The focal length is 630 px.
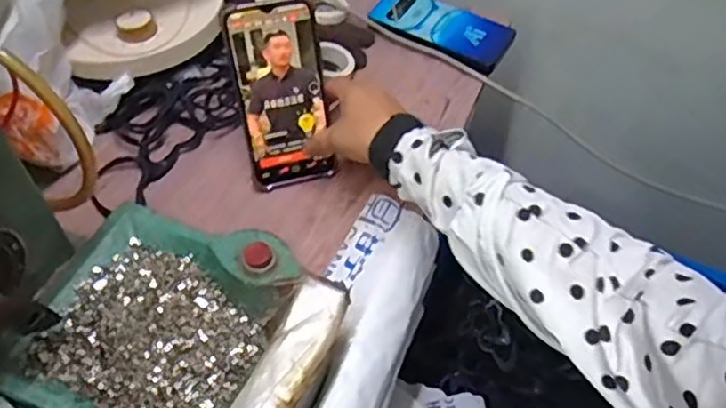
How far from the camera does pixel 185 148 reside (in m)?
0.617

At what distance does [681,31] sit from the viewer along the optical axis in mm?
893

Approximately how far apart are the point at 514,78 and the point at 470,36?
0.390 meters

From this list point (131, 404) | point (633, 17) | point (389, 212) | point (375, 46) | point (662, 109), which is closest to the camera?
point (131, 404)

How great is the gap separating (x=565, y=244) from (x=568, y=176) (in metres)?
0.815

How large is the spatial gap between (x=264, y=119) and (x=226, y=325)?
0.190 m

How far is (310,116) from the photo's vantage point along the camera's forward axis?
562 mm

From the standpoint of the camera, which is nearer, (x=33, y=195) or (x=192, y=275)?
(x=33, y=195)

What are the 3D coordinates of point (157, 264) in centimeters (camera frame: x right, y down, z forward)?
(-14.6, 4.2, 45.9)

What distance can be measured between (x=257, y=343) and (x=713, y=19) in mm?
774

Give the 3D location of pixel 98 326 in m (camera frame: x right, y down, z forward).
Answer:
(-0.173, 0.079, 0.426)

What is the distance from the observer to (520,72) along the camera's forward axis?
1058 millimetres

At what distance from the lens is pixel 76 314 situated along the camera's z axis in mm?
429

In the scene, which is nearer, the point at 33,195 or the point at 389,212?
the point at 33,195

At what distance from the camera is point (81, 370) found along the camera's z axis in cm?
41.9

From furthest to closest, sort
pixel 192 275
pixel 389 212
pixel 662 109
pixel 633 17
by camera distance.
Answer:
pixel 662 109 → pixel 633 17 → pixel 389 212 → pixel 192 275

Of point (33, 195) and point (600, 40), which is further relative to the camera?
point (600, 40)

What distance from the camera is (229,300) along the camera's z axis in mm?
457

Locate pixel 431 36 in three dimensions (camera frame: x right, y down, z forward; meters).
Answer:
(0.078, -0.191, 0.702)

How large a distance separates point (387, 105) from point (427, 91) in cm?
15.4

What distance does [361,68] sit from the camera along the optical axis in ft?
2.214

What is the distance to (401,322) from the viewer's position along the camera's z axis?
20.68 inches

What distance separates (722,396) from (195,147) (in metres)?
0.485
